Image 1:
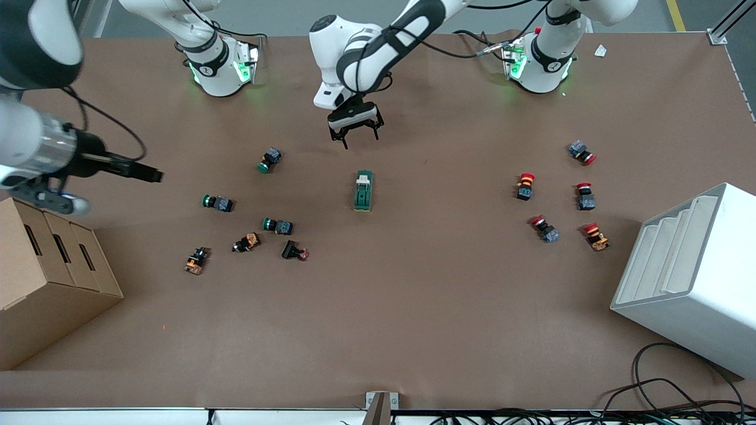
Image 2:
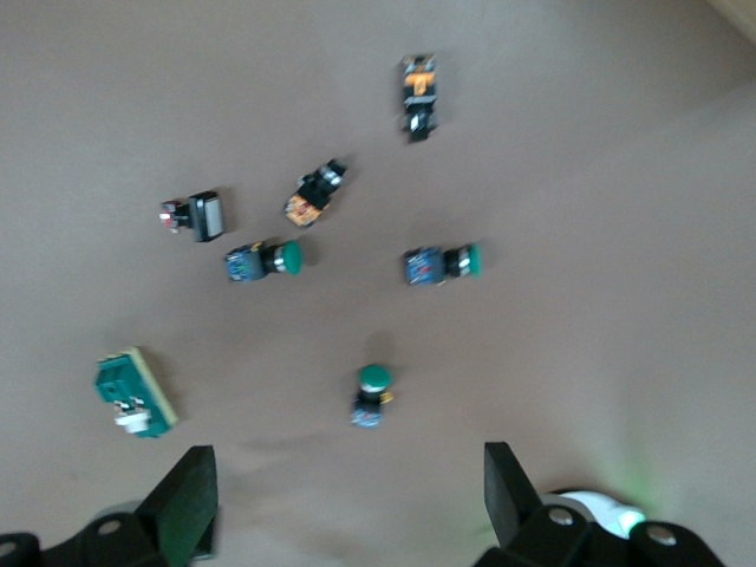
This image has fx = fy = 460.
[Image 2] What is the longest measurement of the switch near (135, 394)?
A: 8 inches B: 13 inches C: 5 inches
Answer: C
